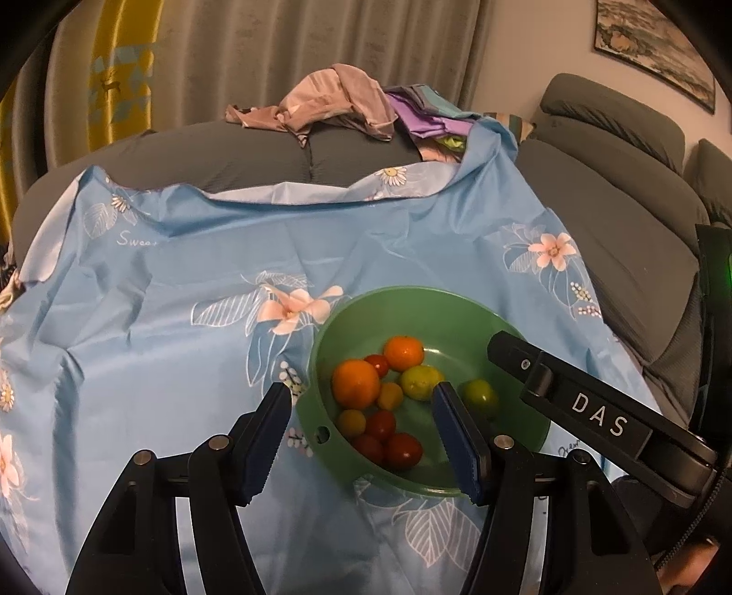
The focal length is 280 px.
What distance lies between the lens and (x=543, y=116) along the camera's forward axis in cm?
66.4

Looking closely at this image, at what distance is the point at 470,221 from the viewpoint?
0.597 m

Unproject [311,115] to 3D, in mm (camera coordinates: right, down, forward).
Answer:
(-107, -401, 461)

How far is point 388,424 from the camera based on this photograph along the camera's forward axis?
225 mm

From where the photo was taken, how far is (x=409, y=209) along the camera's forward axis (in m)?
0.522

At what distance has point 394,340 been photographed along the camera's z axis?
0.285 m

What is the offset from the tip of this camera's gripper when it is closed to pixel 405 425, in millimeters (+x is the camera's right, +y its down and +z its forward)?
(38, 68, 114)

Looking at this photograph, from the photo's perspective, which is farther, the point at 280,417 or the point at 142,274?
the point at 142,274

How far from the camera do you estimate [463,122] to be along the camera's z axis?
0.517m

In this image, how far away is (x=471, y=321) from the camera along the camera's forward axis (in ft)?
0.928

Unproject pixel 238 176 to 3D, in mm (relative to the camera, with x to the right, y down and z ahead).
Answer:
(-245, -267, 461)

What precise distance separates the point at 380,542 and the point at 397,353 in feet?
0.584

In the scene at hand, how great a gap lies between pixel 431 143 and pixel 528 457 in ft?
2.346

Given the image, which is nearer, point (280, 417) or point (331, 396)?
point (280, 417)

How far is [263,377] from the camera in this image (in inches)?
10.36

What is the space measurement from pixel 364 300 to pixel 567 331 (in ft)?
1.200

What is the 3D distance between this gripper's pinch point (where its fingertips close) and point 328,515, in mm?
132

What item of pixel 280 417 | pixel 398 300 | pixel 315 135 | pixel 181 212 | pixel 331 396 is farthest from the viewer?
pixel 315 135

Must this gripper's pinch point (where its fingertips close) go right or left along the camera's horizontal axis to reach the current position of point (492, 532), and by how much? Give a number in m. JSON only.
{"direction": "right", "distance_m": 0.028}

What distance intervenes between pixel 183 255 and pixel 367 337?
34.3 cm

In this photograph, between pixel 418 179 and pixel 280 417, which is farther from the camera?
pixel 418 179

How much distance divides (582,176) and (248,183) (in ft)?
2.781

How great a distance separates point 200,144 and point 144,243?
8.74 inches

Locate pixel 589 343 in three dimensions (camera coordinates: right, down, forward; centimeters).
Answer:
(35.5, 4.7, 34.1)

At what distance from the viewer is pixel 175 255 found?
1.279 ft

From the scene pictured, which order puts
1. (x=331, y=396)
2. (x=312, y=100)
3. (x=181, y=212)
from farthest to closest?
(x=312, y=100), (x=181, y=212), (x=331, y=396)

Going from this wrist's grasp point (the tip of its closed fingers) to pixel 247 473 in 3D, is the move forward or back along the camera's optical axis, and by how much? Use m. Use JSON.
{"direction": "back", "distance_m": 0.064}
